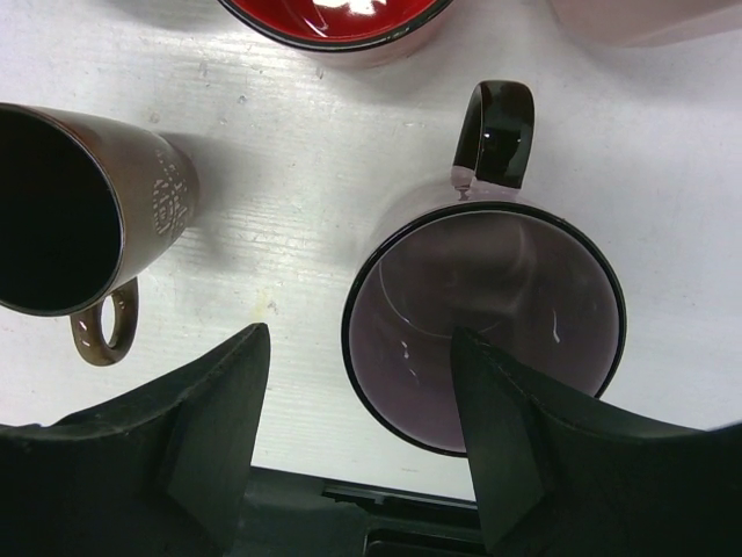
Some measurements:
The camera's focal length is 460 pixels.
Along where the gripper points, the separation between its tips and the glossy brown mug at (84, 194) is 6.6 cm.
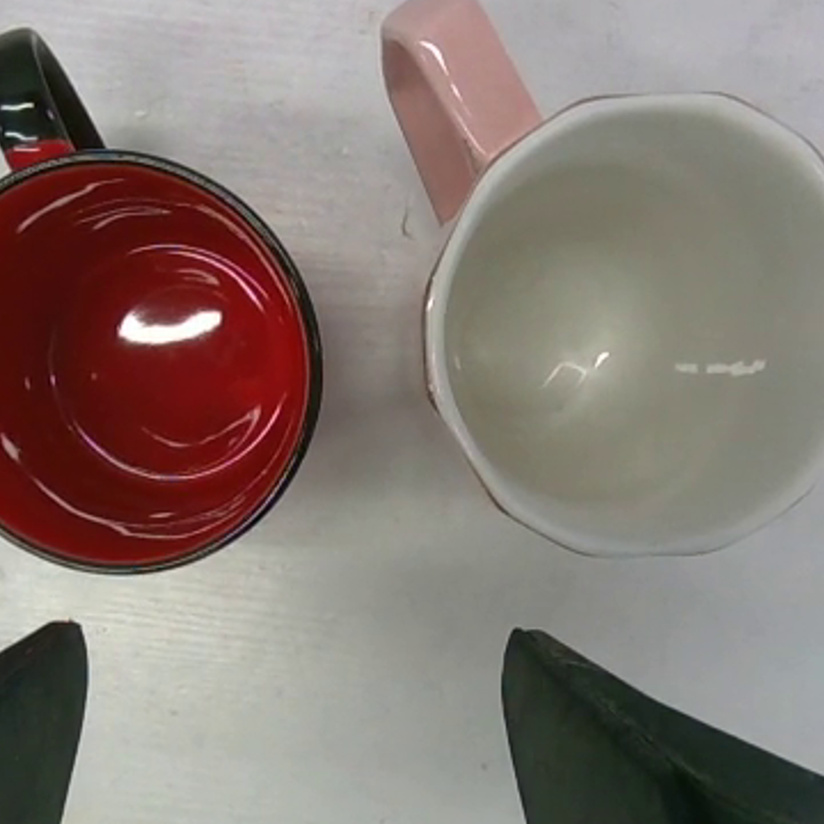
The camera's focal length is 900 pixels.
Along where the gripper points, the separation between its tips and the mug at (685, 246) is 7.4 cm.
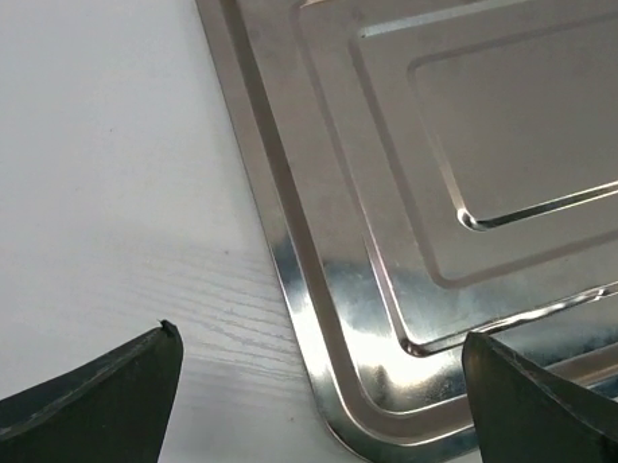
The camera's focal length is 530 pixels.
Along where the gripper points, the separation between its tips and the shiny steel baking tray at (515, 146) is 12.3 cm.
